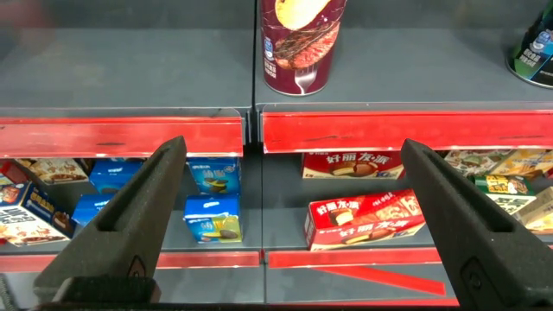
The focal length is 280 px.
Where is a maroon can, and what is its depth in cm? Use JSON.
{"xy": [300, 22], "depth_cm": 20.8}
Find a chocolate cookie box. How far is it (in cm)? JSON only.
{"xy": [35, 224], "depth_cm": 43.9}
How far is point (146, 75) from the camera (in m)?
0.273
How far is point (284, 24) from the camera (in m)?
0.211
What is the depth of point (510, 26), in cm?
32.2
